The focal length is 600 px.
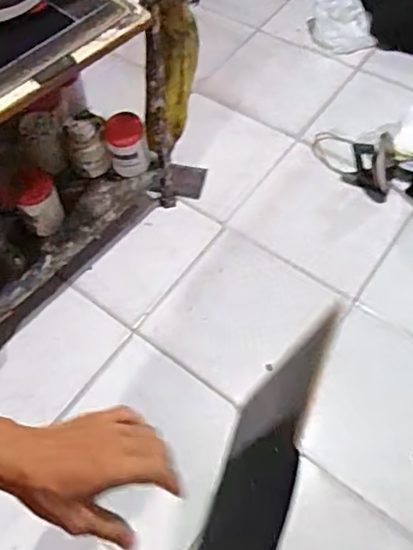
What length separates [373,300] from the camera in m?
1.678

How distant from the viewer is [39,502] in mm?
464

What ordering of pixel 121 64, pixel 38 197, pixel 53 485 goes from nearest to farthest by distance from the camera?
1. pixel 53 485
2. pixel 38 197
3. pixel 121 64

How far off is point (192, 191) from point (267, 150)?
271 millimetres

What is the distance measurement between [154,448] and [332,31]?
2015mm

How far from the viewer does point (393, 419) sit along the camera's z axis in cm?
151.2

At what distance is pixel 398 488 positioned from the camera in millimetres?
1425

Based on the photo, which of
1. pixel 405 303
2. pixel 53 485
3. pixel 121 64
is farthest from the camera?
pixel 121 64

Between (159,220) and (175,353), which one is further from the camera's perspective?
(159,220)

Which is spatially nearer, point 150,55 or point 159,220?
point 150,55

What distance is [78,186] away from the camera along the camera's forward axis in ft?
5.263

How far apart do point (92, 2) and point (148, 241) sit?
78.7 cm

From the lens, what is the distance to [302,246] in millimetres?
1798

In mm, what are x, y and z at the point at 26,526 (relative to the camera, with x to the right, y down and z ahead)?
(-396, 545, 1349)

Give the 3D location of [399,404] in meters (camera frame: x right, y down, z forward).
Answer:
(0.457, 0.303, 1.526)

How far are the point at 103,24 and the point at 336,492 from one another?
1128 mm

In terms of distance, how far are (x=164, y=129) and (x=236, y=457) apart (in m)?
0.779

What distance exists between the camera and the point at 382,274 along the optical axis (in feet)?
5.615

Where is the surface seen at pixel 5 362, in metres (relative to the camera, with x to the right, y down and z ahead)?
(-0.522, 0.226, 1.545)

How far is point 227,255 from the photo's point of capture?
170.8 cm

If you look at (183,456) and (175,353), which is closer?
(183,456)

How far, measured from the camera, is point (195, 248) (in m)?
1.722

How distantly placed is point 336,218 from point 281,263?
26.6 cm
